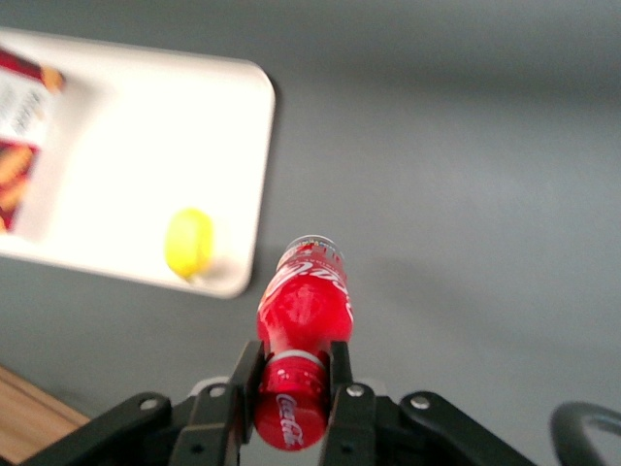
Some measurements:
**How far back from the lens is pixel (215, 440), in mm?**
Approx. 86 mm

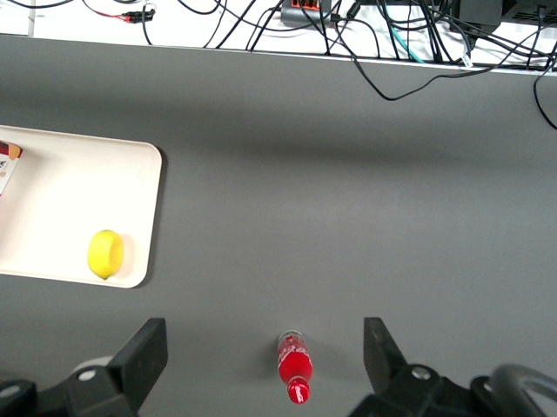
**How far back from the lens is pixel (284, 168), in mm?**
Approx. 634 mm

